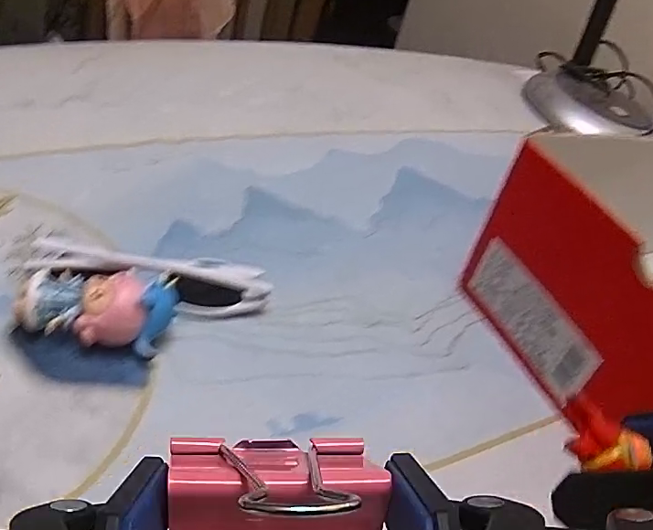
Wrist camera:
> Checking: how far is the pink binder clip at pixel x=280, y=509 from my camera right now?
13.0 cm.
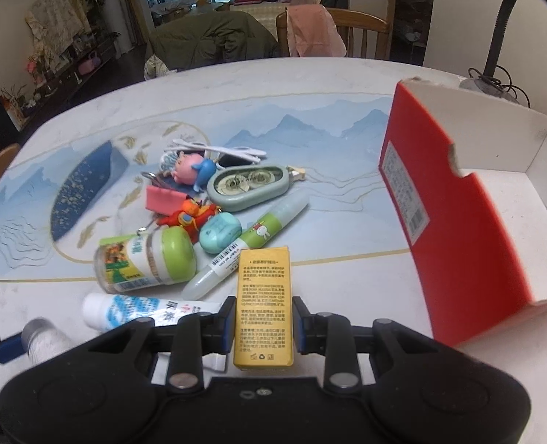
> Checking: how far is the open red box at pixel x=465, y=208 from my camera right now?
14.1 cm.
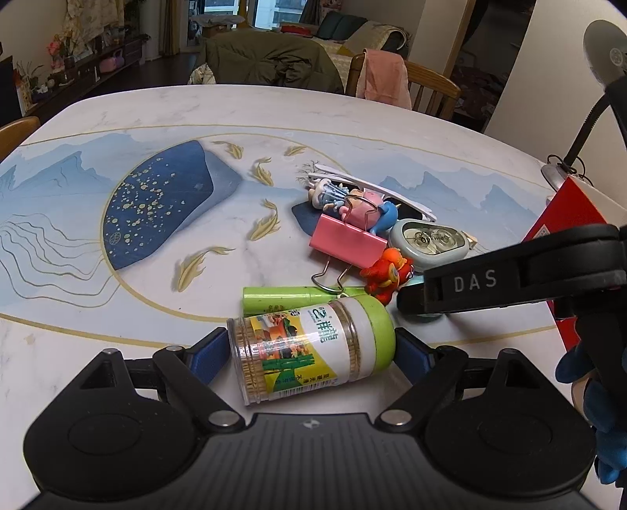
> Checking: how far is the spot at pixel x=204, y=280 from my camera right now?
19.2 cm.
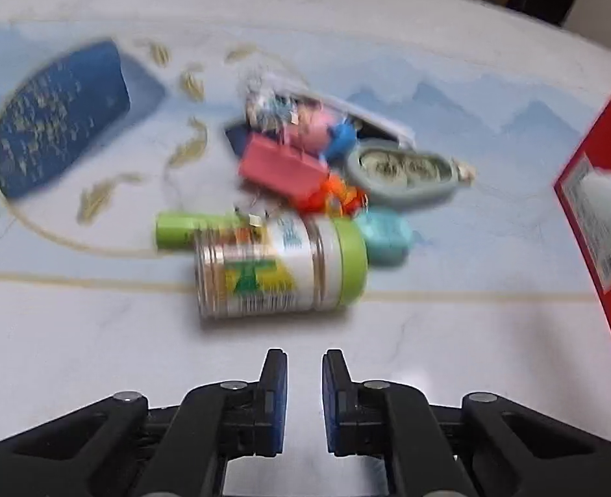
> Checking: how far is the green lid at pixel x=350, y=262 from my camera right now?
22.8 cm.
